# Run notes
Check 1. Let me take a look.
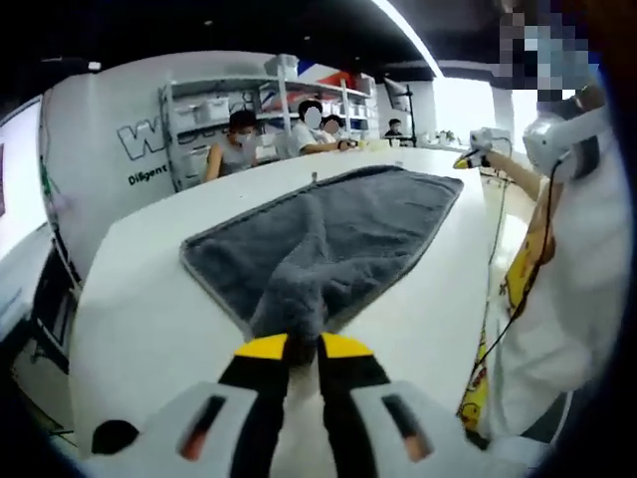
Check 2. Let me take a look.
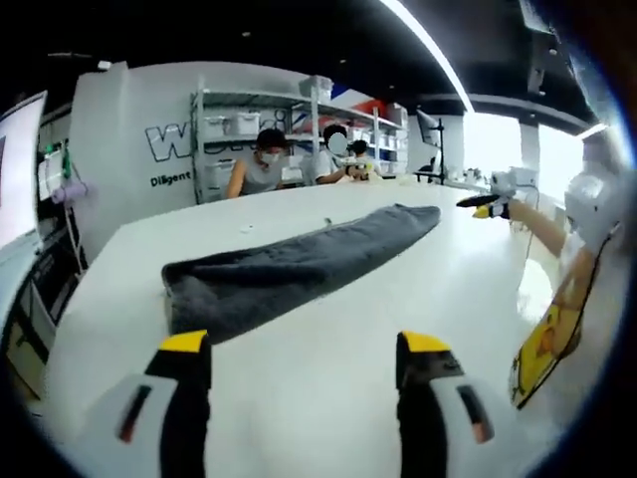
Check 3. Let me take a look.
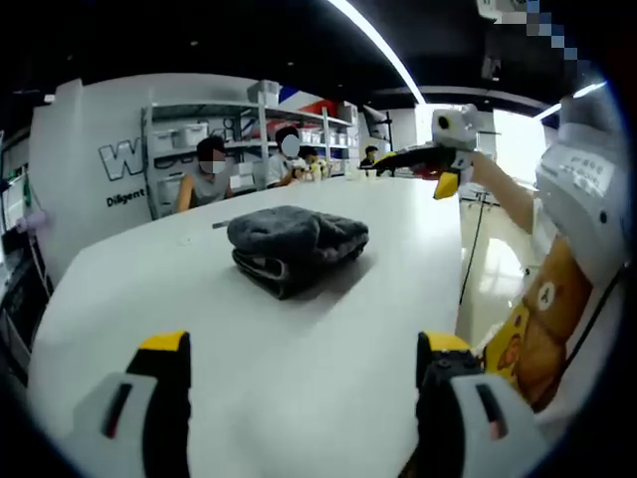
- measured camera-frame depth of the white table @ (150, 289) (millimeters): 277
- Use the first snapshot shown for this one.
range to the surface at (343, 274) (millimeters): 194
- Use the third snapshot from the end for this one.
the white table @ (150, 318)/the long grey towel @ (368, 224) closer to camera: white table
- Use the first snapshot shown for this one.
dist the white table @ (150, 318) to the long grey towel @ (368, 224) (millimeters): 320
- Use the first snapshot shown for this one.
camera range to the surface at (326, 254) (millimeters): 245
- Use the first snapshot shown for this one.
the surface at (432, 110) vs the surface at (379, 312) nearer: surface at (379, 312)
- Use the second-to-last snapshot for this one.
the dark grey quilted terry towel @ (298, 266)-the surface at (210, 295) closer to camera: surface at (210, 295)
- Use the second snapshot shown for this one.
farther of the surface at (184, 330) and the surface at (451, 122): surface at (451, 122)
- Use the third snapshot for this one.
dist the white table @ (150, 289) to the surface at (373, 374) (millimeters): 362
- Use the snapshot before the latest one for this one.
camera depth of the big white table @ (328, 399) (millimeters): 129
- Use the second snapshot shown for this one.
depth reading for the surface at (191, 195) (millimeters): 2483
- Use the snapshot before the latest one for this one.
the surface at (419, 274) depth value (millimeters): 300
